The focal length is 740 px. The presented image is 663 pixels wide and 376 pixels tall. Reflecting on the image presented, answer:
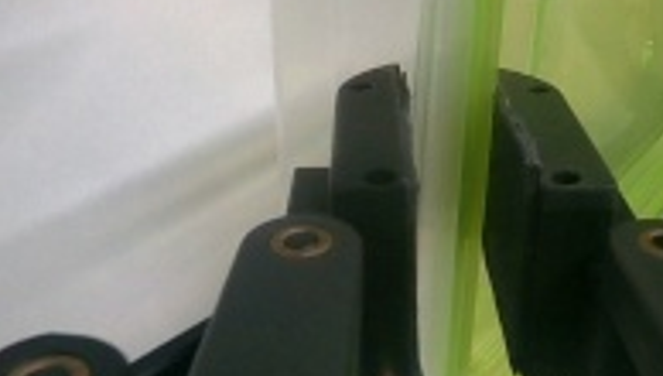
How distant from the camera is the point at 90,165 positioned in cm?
16.9

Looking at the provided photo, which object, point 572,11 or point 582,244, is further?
point 572,11

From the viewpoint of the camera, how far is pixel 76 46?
17.7 cm

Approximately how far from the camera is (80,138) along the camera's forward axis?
16.9 centimetres

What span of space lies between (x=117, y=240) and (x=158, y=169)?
0.069 ft

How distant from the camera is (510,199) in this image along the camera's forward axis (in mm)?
90

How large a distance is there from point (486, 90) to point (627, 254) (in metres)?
0.036

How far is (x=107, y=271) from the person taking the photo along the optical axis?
16.2cm

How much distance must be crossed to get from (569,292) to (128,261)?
10.9 centimetres

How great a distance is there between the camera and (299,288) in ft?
0.225

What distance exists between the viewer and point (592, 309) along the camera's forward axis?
3.20 inches

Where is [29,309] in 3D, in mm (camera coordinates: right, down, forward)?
(-58, 23, 150)

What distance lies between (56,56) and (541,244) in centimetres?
13.0

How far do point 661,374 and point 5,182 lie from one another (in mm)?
134

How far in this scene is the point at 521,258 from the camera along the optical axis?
0.084m

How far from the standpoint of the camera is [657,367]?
62 mm

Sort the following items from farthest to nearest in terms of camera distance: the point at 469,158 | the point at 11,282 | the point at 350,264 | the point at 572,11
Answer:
the point at 572,11 > the point at 11,282 > the point at 469,158 > the point at 350,264

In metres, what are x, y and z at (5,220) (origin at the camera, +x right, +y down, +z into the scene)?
(-0.064, 0.006, 0.153)

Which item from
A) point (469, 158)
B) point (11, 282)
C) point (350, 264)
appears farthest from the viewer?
point (11, 282)

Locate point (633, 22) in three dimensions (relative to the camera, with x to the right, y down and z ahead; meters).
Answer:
(0.080, -0.044, 0.187)

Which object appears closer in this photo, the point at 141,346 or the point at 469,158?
the point at 469,158
